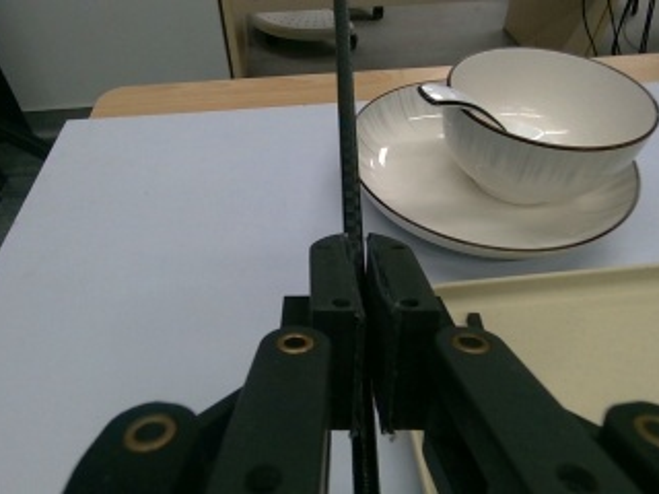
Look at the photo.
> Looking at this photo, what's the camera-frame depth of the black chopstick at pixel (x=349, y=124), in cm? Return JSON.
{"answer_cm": 13.6}
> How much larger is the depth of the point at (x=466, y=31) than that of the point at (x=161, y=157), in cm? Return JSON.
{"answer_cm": 148.5}
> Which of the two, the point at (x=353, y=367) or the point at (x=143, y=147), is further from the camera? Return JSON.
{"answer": "point at (x=143, y=147)"}
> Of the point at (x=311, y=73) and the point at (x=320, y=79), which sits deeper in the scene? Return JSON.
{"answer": "point at (x=311, y=73)"}
